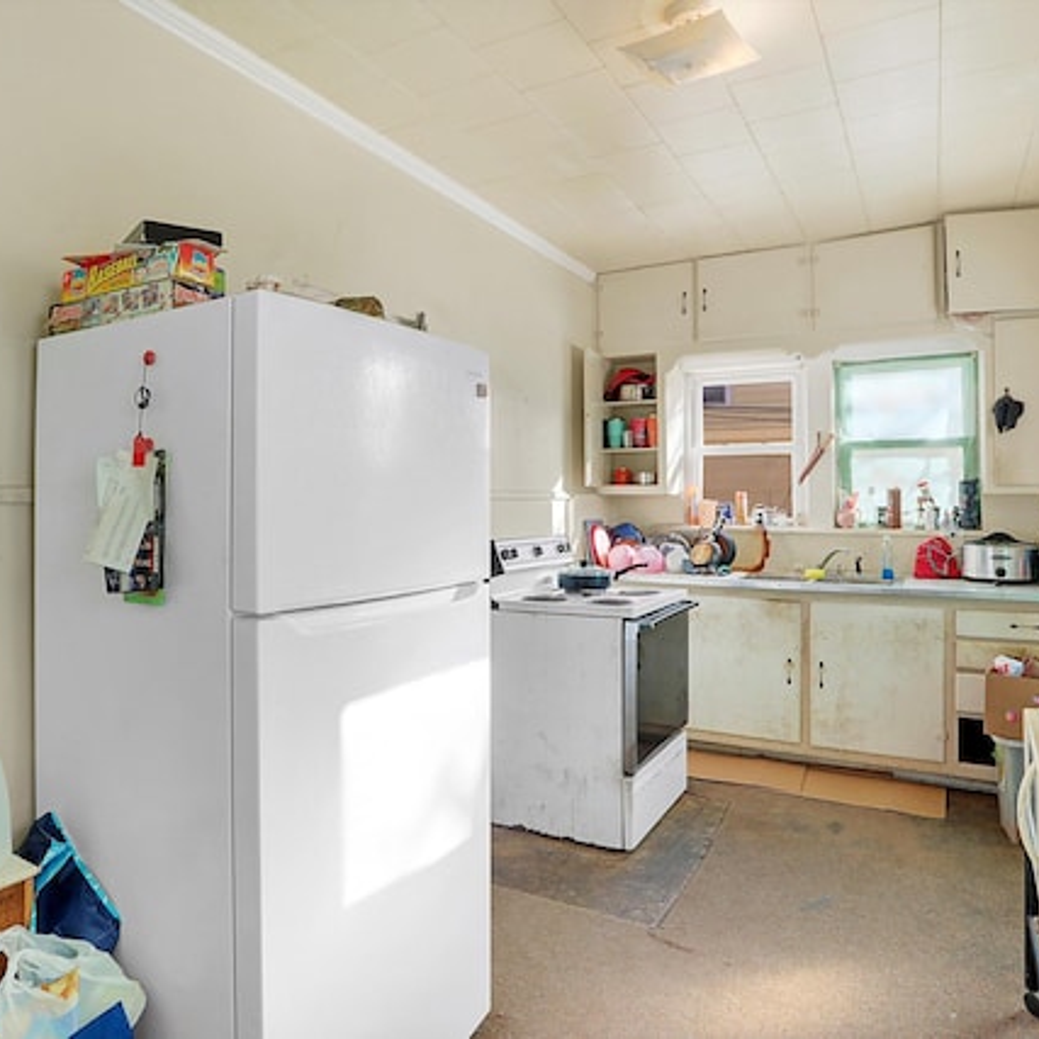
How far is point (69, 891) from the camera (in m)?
1.590
